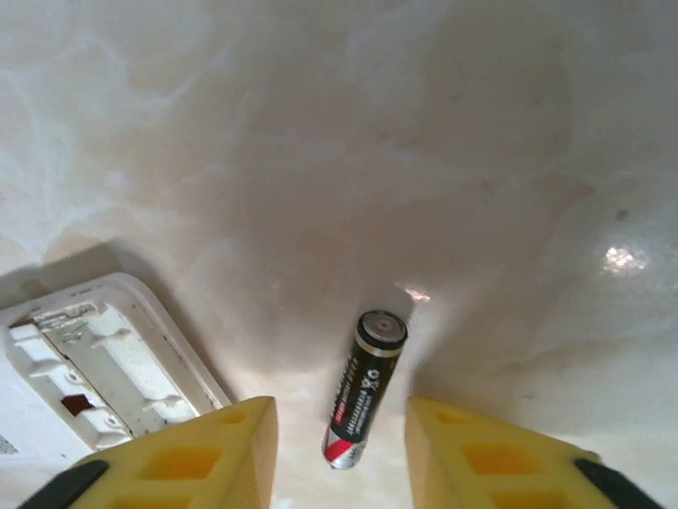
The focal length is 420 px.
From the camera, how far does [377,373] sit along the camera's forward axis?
3.17 inches

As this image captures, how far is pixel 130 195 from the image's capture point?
3.45 inches

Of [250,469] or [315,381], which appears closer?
[250,469]

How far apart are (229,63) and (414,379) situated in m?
0.072

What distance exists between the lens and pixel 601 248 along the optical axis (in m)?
0.066

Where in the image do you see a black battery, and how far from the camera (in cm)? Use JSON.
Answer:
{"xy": [366, 403], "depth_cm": 8.5}

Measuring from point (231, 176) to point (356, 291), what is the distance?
0.033m

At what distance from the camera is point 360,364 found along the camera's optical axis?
8.0cm

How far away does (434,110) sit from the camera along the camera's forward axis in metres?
0.063

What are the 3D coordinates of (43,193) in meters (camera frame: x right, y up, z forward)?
(-0.067, 0.015, 0.094)

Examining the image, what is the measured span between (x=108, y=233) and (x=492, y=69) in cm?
8.5

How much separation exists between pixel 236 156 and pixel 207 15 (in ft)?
0.074

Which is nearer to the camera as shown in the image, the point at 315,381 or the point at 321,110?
the point at 321,110

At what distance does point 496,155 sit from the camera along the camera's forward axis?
0.210 feet

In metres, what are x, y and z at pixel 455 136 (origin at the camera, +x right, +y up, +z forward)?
(0.018, 0.019, 0.064)

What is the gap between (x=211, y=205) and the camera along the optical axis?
0.273ft

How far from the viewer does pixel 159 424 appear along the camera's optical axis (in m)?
0.114
